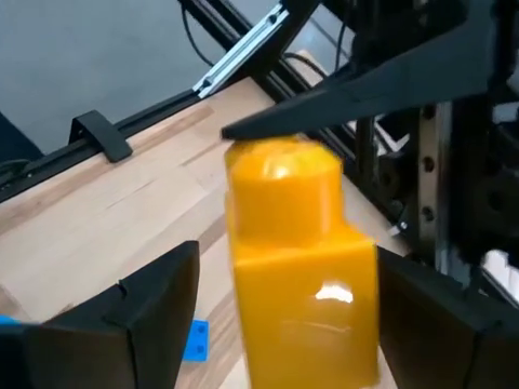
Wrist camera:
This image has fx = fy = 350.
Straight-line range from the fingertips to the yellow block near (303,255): 1.2 in.
